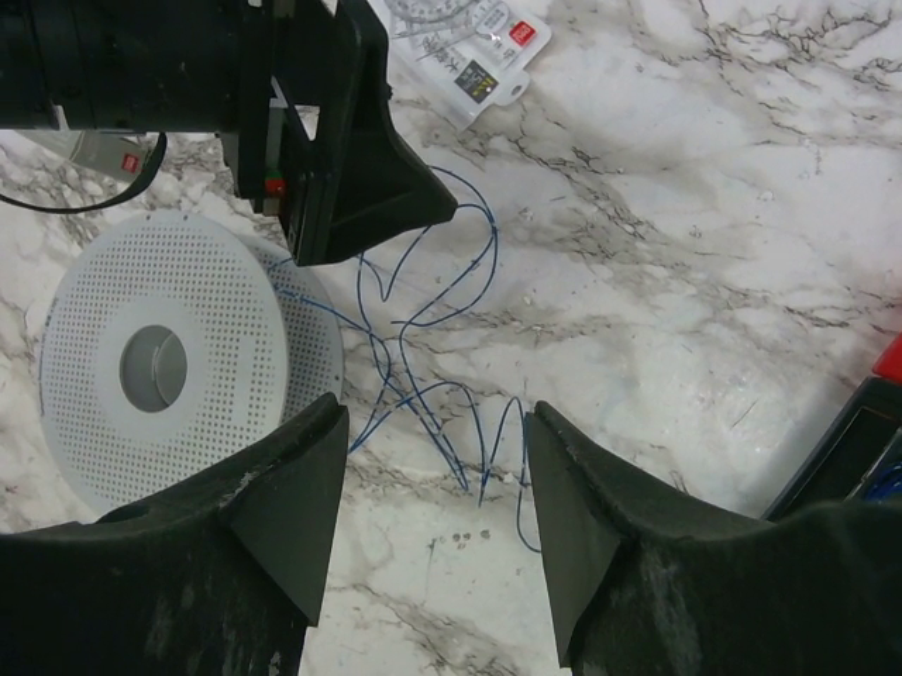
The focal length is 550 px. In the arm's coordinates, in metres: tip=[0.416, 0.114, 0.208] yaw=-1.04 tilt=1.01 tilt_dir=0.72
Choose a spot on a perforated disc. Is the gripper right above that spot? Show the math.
Perforated disc: pixel (145, 407)
Spot straight below the gripper: (542, 408)
Offset right in the picture ≈ -0.244 m
Offset up in the picture ≈ 0.004 m
Picture right, in the arm's axes = (cos(yaw), sin(yaw)) = (cos(-1.04), sin(-1.04)) = (0.506, -0.862)
Picture up, in the arm's axes = (-sin(yaw), cos(yaw)) = (0.862, 0.506)
Move = offset right × picture right + offset up × picture up = -0.244 × (0.506, -0.862) + 0.004 × (0.862, 0.506) = (-0.120, 0.212) m
Goal = tip + move = (0.416, 0.114) + (-0.120, 0.212) = (0.296, 0.326) m
Length of the move = √((-0.120)² + 0.212²) = 0.244 m
Lined up (within 0.02 m)? 0.244 ≥ 0.02, so no
